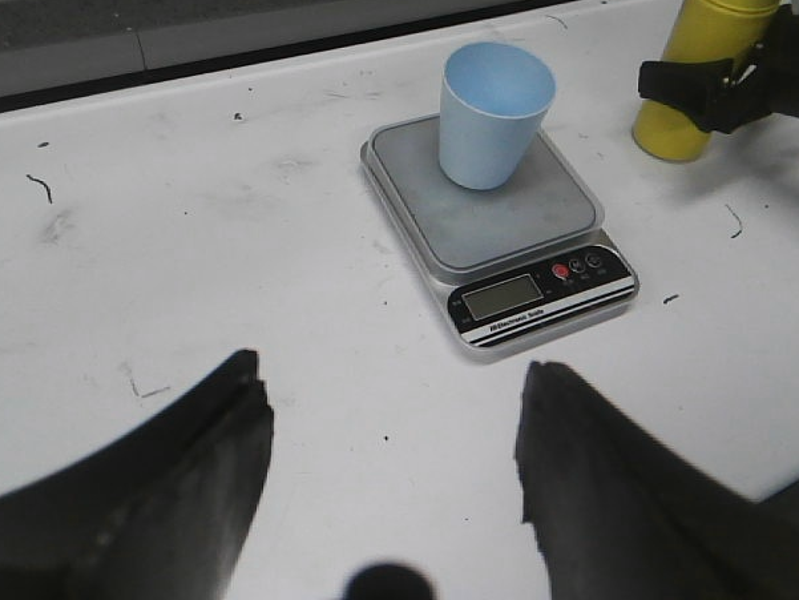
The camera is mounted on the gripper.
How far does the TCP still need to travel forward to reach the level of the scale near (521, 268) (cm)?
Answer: 33.0 centimeters
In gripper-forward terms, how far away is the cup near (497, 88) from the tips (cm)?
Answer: 37.1 centimeters
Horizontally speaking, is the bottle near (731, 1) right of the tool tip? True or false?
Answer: True
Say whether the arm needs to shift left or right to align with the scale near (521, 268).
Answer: Right
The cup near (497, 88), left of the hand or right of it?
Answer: Right
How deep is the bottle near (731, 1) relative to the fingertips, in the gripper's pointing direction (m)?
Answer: 0.376 meters
